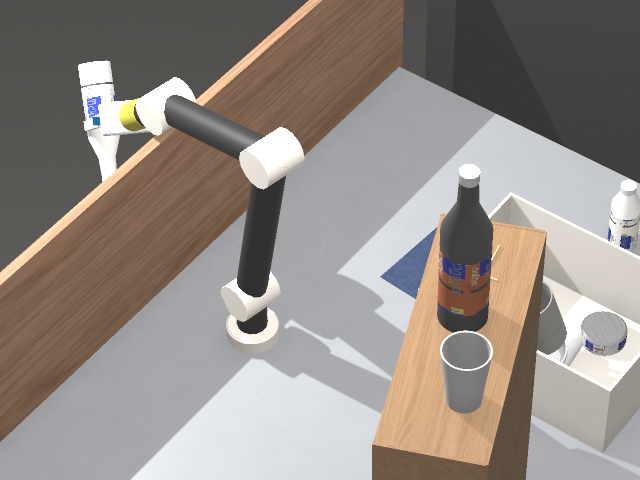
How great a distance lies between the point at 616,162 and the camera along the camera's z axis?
4666 mm

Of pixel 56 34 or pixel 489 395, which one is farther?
pixel 56 34

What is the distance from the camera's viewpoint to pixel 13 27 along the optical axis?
6.007 m

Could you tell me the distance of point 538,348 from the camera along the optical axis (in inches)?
157.39

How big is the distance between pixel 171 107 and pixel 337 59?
0.585 meters

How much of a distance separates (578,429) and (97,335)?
89.1cm

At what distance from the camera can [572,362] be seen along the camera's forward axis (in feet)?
13.598

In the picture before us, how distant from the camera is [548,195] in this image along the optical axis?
444.4cm

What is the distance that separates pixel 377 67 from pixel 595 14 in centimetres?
46.8

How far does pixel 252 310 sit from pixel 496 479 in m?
0.849

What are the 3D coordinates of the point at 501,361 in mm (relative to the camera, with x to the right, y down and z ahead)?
(265, 177, 3320)

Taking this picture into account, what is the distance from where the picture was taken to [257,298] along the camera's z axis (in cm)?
408.7

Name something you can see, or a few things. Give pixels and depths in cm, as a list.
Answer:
- can (603, 333): 414.5 cm

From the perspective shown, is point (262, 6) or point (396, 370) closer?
point (396, 370)

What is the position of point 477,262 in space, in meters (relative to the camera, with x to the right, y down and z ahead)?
(0.225, 0.032, 3.249)

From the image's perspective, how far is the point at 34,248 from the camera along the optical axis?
3.870m

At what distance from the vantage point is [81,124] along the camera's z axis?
5748mm

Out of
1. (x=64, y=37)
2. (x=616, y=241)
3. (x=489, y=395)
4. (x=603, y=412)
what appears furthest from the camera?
(x=64, y=37)
